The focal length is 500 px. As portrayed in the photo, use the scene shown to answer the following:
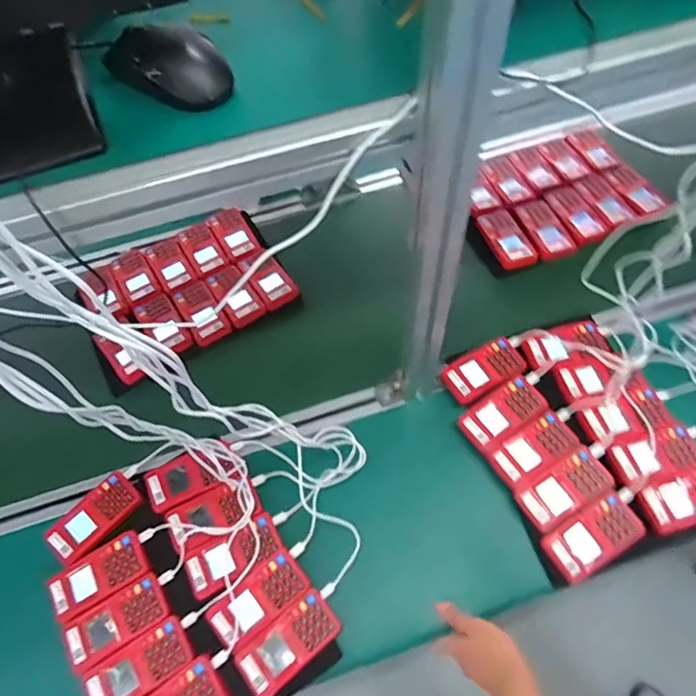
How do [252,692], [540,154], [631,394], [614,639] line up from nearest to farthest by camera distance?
[252,692], [631,394], [540,154], [614,639]

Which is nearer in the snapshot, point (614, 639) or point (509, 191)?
point (509, 191)

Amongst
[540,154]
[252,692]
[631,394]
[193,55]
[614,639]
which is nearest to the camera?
[193,55]

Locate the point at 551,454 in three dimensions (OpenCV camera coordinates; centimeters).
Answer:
(28.2, 14.7, 69.8)

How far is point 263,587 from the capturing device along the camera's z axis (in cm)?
63.2

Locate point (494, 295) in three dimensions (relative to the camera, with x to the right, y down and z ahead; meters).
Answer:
(0.253, -0.091, 0.873)

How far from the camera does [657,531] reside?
65.2 cm

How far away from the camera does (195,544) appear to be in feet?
2.164

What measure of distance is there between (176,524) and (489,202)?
76.3 centimetres

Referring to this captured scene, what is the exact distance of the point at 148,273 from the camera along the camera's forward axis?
2.918 ft

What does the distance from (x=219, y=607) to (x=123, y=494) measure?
212 mm

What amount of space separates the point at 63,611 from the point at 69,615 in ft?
0.038

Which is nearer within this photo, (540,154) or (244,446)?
(244,446)

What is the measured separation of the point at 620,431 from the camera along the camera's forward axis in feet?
2.322

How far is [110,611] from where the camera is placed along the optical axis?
2.069 ft

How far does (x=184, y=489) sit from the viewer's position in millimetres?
704

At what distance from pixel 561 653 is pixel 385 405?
919 millimetres

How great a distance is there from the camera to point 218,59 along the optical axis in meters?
0.369

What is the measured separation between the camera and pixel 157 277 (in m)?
0.883

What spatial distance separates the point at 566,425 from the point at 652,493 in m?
0.132

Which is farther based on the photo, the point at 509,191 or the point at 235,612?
the point at 509,191

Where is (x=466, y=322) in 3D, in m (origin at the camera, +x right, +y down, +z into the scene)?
(0.206, -0.044, 0.875)

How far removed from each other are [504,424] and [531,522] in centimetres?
13.5
